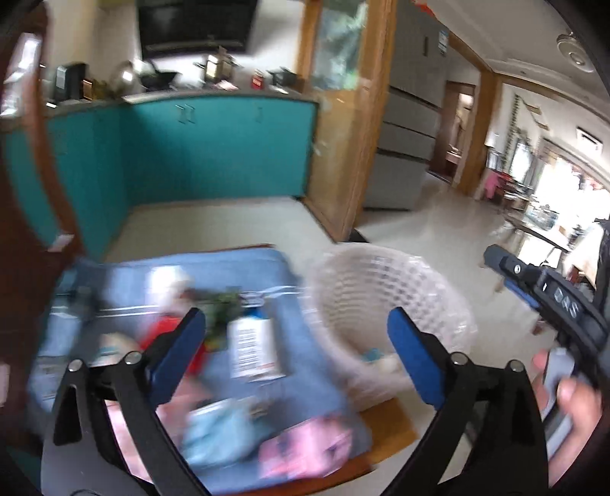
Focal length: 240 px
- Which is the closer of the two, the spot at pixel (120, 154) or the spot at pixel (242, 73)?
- the spot at pixel (120, 154)
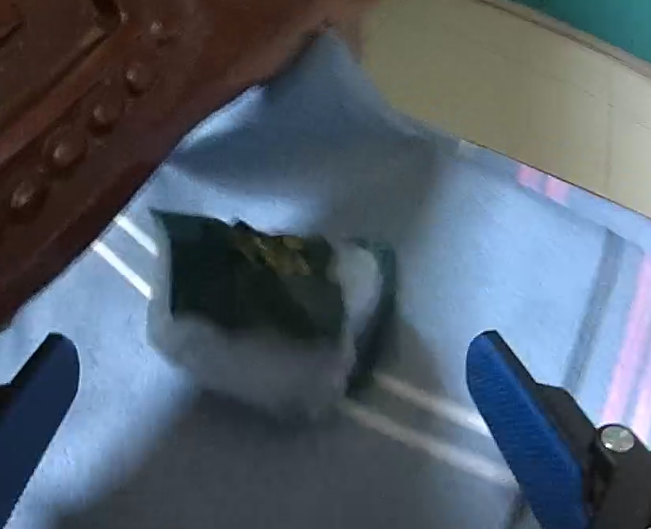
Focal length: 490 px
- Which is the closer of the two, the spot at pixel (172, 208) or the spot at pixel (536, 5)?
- the spot at pixel (172, 208)
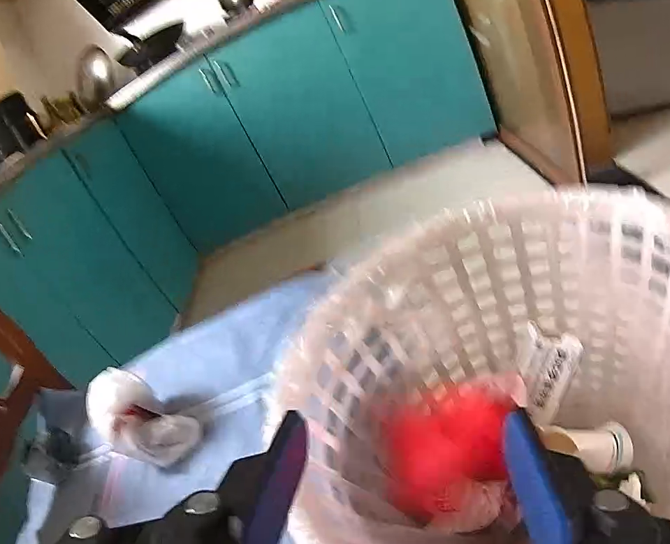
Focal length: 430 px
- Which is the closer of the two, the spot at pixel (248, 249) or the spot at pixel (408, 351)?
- the spot at pixel (408, 351)
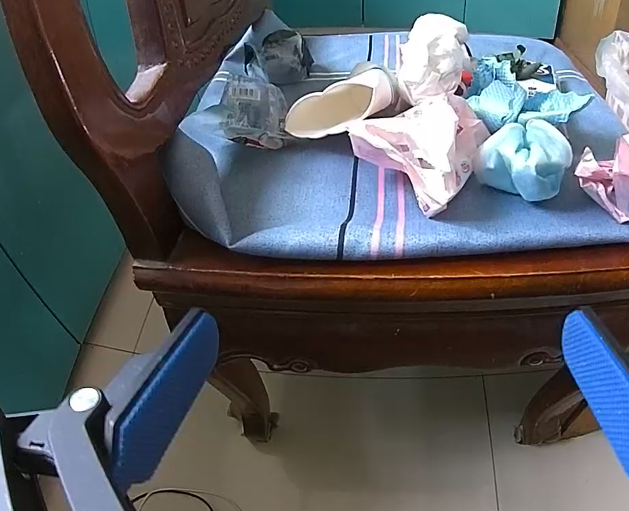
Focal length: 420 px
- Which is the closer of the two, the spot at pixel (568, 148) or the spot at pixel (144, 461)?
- the spot at pixel (144, 461)
